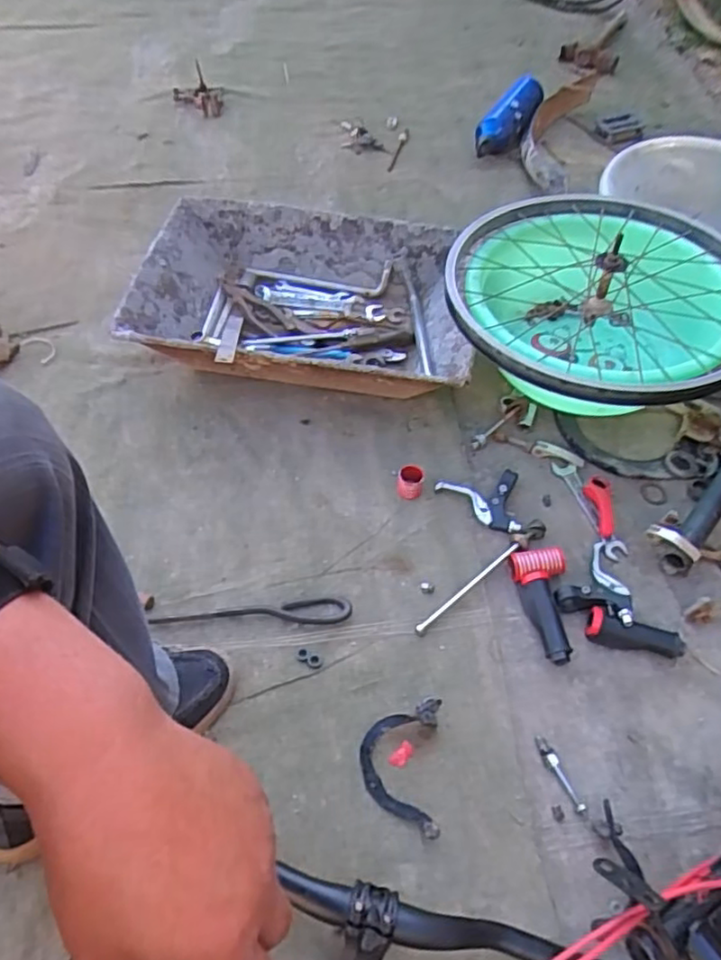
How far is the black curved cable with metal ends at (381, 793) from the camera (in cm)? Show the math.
Opposite edges: (428, 698), (425, 838)
True span ≈ 14.1 cm
Span in pixels = sqrt((428 - 425)^2 + (838 - 698)^2) = 140 px
Focal length ≈ 660 px
Depth = focal length * true span / span in pixels = 660 * 14.1 / 140 = 66.5 cm
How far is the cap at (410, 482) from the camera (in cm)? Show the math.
Opposite edges: (410, 464), (410, 500)
True span ≈ 4.6 cm
Span in pixels = 500 - 464 = 36 px
Depth = focal length * true span / span in pixels = 660 * 4.6 / 36 = 84.3 cm
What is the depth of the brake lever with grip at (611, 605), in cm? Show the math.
Opposite edges: (591, 573), (684, 653)
True span ≈ 14.1 cm
Span in pixels = sqrt((684 - 591)^2 + (653 - 573)^2) = 123 px
Depth = focal length * true span / span in pixels = 660 * 14.1 / 123 = 75.7 cm
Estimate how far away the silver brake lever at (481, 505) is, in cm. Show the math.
Opposite edges: (434, 488), (514, 488)
True span ≈ 10.2 cm
Span in pixels = 514 - 434 = 80 px
Depth = focal length * true span / span in pixels = 660 * 10.2 / 80 = 84.1 cm
